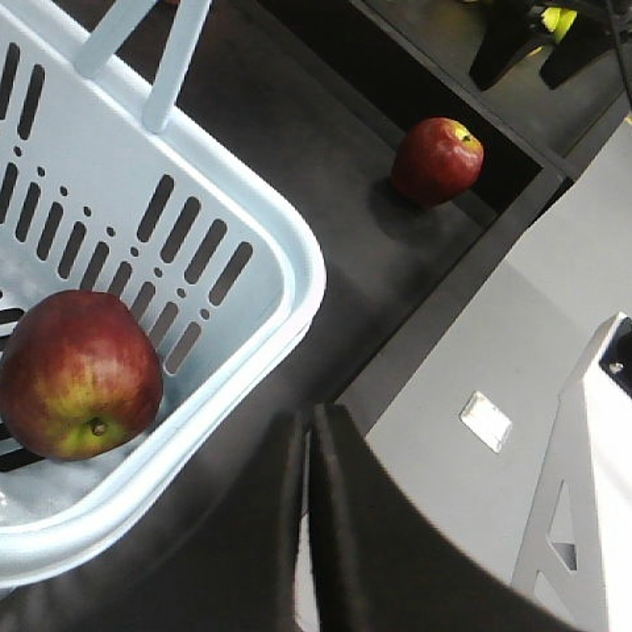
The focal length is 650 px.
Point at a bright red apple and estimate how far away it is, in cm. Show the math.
Location: (79, 375)
Opposite edges: (29, 311), (118, 444)
Size in the image = sqrt((118 - 29)^2 + (444 - 311)^2) = 160 px
True size ≈ 7.5 cm
Distance from the camera = focal length * true size / size in the image = 650 * 7.5 / 160 = 30.5 cm
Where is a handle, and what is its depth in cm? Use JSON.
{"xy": [105, 33], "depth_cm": 27.9}
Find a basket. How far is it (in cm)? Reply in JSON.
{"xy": [58, 174], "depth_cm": 32.8}
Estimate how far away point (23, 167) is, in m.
0.335
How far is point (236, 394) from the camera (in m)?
0.222
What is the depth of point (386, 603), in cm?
6.2
